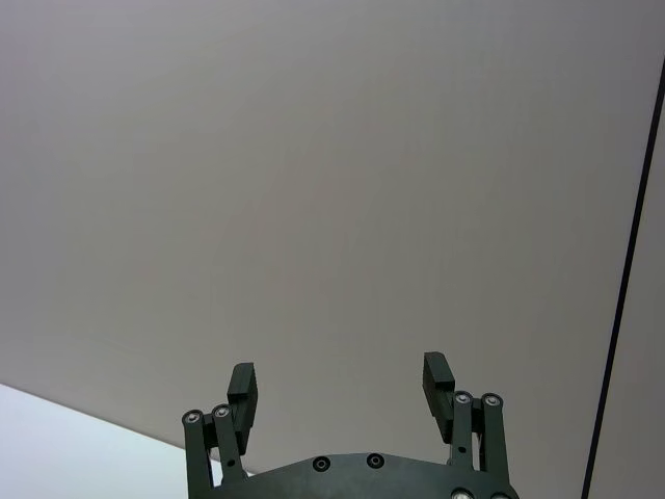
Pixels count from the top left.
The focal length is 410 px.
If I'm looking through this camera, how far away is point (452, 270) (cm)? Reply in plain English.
From the lens, point (452, 270) is about 34.2 cm away.
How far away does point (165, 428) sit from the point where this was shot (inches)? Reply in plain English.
Along the camera's viewing axis, point (165, 428) is 19.4 in out.
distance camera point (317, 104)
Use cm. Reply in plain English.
Point (317, 104) lies at roughly 36.0 cm from the camera.
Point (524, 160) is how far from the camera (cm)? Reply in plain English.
Point (524, 160) is at a depth of 30.8 cm.
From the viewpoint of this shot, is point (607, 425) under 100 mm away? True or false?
False.
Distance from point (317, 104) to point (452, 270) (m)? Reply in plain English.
Between point (452, 270) and point (317, 104), the distance is 0.185 m.
